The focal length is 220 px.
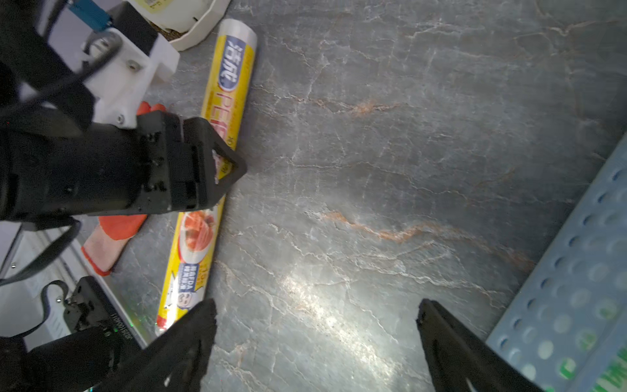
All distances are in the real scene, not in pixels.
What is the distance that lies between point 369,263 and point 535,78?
18.4 cm

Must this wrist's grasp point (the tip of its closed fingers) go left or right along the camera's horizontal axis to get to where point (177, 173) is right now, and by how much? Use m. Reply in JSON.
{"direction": "left", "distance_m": 0.091}

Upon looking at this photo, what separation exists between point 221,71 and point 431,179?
226 mm

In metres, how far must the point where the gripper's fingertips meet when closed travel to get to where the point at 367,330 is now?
0.118

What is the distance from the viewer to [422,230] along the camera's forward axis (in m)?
0.181

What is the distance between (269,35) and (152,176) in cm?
20.0

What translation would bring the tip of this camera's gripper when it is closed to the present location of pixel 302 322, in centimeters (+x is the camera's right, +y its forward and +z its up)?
(-1.1, 11.1, -6.4)

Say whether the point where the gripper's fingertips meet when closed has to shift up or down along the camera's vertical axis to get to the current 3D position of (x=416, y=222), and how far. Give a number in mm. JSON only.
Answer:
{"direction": "up", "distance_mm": 26}

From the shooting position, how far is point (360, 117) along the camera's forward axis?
0.208 metres

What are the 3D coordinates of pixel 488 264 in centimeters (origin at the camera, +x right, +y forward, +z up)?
(13.0, 16.4, -5.1)

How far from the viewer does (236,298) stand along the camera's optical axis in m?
0.233

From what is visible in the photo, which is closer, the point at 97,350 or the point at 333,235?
the point at 333,235

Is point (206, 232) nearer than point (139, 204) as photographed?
No

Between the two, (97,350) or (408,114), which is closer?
(408,114)

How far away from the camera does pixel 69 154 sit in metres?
0.114

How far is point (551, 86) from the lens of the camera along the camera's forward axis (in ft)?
0.533

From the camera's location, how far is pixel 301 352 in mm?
204

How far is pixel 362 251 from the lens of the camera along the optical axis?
0.194 meters

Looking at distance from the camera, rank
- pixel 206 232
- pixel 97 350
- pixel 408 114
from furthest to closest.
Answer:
pixel 97 350
pixel 206 232
pixel 408 114

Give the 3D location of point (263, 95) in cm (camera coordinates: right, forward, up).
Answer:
(-5.6, 24.7, 10.0)

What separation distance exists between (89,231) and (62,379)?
17.8cm

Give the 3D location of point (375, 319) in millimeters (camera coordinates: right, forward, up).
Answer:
(52, 185, -101)

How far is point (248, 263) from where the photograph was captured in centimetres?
23.2

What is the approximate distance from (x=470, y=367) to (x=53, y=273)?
542mm

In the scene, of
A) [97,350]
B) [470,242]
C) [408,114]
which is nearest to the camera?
[470,242]

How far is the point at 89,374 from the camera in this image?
0.815ft

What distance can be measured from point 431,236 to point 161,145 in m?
0.206
